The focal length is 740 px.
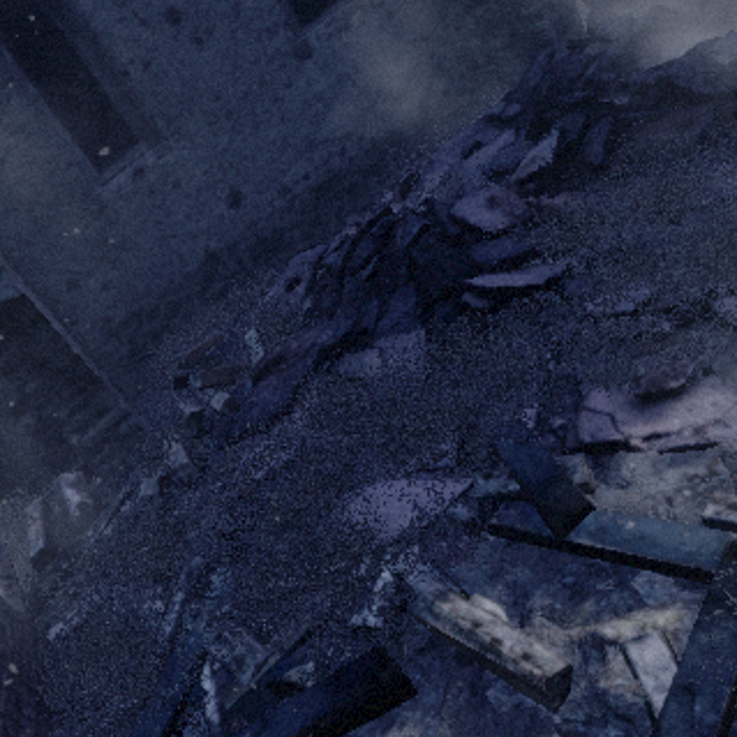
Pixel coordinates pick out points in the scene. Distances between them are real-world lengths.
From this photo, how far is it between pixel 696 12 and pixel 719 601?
6.79m

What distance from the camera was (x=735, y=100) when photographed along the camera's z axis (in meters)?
6.00

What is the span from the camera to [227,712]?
3920 mm

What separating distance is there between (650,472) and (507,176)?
4050 millimetres

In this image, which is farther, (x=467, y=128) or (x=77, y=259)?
(x=467, y=128)

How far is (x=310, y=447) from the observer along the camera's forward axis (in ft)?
18.1

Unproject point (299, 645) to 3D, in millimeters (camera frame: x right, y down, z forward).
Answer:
(-400, 1572, 4067)

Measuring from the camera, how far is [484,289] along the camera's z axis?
216 inches

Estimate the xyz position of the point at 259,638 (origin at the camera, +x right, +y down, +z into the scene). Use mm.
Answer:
(-655, 1614, 4271)

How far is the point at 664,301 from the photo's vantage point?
488 cm

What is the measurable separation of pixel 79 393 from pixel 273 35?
463cm

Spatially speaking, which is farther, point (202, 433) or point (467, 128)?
point (467, 128)

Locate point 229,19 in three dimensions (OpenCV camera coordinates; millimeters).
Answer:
(-1531, -3752, 8152)

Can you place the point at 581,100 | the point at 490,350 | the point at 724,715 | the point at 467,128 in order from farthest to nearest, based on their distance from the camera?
the point at 467,128 → the point at 581,100 → the point at 490,350 → the point at 724,715

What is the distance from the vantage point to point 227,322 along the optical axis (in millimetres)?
8265

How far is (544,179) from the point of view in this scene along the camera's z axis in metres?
6.76

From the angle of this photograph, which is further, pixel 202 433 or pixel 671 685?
pixel 202 433

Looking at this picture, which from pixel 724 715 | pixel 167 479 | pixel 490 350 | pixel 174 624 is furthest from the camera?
pixel 167 479

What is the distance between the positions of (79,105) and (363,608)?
20.8ft

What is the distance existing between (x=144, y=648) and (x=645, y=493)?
3.06m

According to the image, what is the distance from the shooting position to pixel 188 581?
4929 mm

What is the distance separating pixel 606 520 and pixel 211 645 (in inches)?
94.6

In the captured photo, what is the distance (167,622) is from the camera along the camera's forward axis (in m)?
4.68
